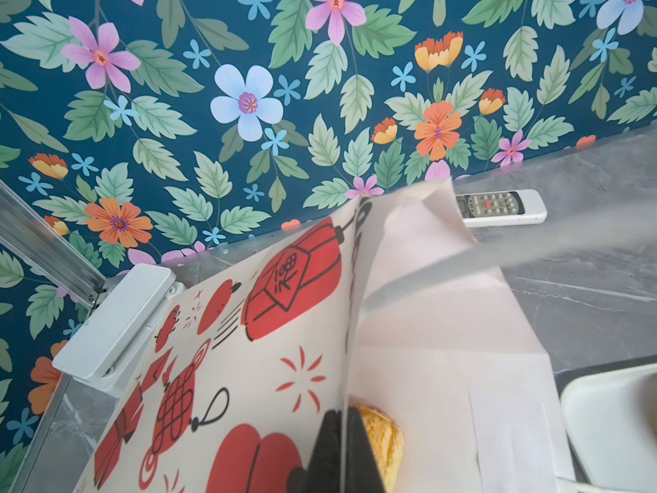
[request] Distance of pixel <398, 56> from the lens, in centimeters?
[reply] 38.6 centimeters.
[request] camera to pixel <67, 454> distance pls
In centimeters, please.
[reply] 33.9 centimeters.
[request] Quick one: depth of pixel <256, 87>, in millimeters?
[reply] 388 millimeters.
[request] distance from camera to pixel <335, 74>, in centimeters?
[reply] 39.0 centimeters.
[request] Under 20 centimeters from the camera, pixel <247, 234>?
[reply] No.
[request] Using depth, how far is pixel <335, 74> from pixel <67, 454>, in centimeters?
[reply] 49.4 centimeters.
